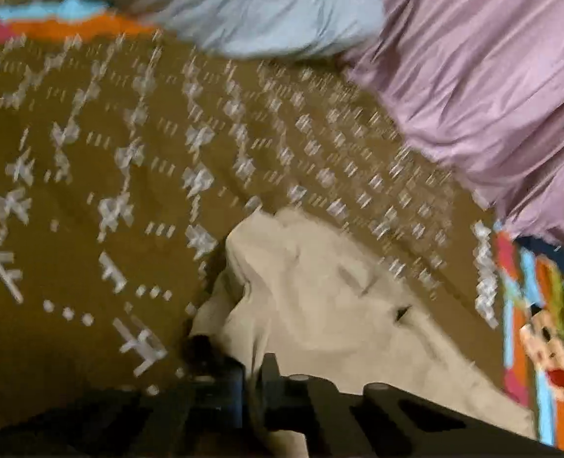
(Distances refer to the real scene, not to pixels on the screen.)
d(pixel x=269, y=64, pixel x=132, y=74) - 39 cm.
d(pixel x=466, y=22, pixel x=494, y=81) - 25 cm.
d(pixel x=410, y=277, pixel x=486, y=370) - 22 cm.
depth at pixel x=494, y=81 - 96 cm.
farther target (pixel x=546, y=324, pixel x=486, y=370) - Pixel x=546, y=324.
